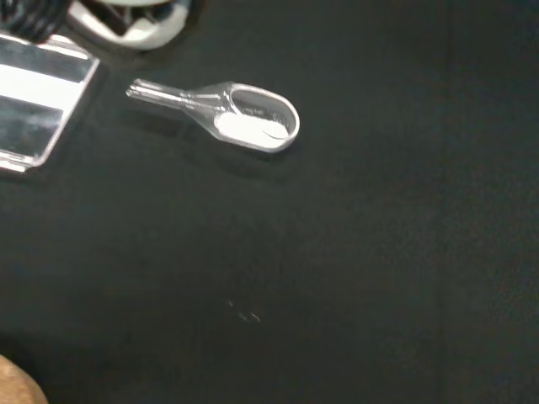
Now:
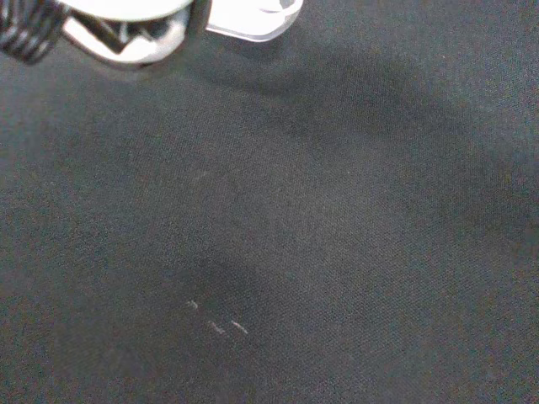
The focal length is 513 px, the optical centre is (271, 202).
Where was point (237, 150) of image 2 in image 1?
[260, 211]
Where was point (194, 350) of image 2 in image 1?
[233, 325]
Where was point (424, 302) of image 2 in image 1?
[368, 305]
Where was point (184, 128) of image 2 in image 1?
[229, 198]
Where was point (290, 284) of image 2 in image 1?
[288, 291]
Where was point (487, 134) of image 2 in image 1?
[417, 204]
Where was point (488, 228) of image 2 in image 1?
[412, 262]
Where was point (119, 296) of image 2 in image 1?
[191, 294]
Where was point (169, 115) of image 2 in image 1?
[221, 190]
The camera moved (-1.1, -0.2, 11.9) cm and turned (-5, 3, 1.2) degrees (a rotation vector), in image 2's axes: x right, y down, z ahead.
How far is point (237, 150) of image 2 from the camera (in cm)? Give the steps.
Match in image 1: (260, 211)
Lens distortion: small
Without the rotation = (260, 211) rotated by (5, -3, -1.2) degrees = (233, 167)
Parallax in y = 167 - 150 = 17 px
Pixels from centre = 167 - 202 = -35 px
Depth = (focal length * move down - pixels from centre * move ahead) / parallax = (513 * (-0.2) - (-35) * 11.9) / 17 = (-102.6 - (-416.5)) / 17 = 313.9 / 17 = 18.5 cm
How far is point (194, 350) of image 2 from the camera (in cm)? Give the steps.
Match in image 1: (233, 325)
Lens distortion: small
Without the rotation = (233, 325) rotated by (5, -3, -1.2) degrees = (209, 280)
Parallax in y = 280 - 350 = -70 px
Pixels from centre = 280 - 202 = 78 px
Depth = (focal length * move down - pixels from centre * move ahead) / parallax = (513 * (-0.2) - 78 * 11.9) / (-70) = (-102.6 - 928.2) / (-70) = -1030.8 / (-70) = 14.7 cm
